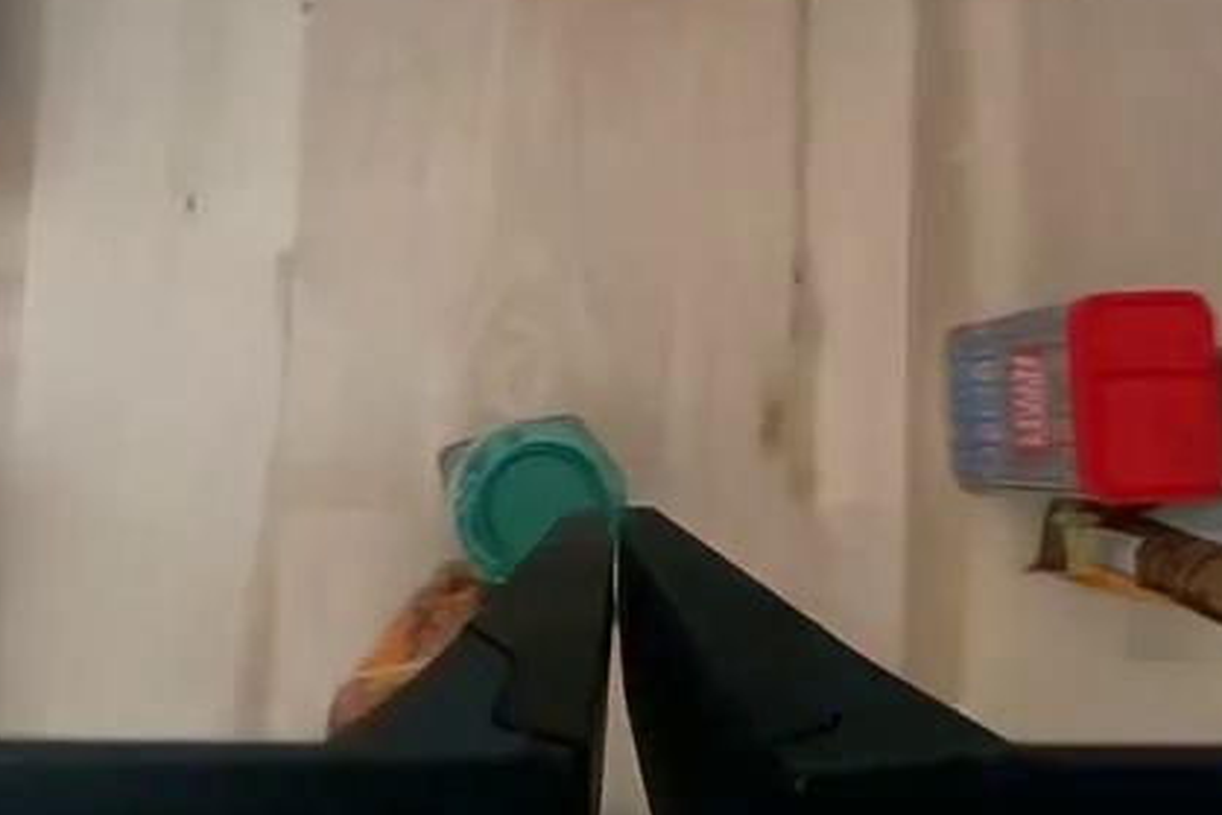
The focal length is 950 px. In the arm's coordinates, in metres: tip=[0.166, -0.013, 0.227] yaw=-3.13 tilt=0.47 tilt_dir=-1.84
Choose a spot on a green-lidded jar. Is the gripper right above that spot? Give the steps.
Green-lidded jar: pixel (530, 474)
Spot straight below the gripper: (495, 525)
Gap right in the picture ~ 0.008 m
Gap up in the picture ~ 0.013 m
Picture right, in the arm's axes = (cos(yaw), sin(yaw)) = (cos(-3.13), sin(-3.13)) = (-1.000, -0.012)
Picture up, in the arm's axes = (-sin(yaw), cos(yaw)) = (0.012, -1.000)
Move = gap right * picture right + gap up * picture up = 0.008 * (-1.000, -0.012) + 0.013 * (0.012, -1.000) = (-0.008, -0.013) m
New position = tip + move = (0.166, -0.013) + (-0.008, -0.013) = (0.158, -0.026) m
Length of the move = sqrt((-0.008)**2 + (-0.013)**2) = 0.015 m
Lined up (within 0.02 m)? 0.015 < 0.02, so yes
